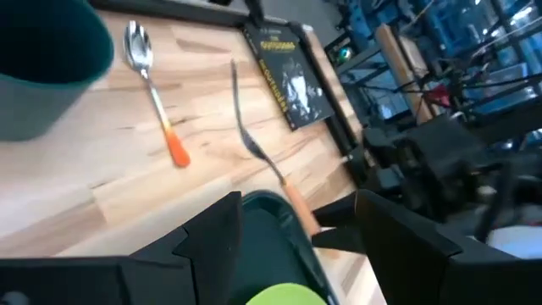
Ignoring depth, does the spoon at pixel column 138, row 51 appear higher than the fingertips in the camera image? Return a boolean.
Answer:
true
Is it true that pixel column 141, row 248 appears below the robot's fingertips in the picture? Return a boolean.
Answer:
true
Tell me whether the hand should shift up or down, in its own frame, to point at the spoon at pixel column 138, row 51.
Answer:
up
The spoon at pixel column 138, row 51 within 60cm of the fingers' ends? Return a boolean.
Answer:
true
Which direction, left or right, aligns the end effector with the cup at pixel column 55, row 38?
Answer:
left
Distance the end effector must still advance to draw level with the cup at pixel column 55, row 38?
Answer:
11.0cm
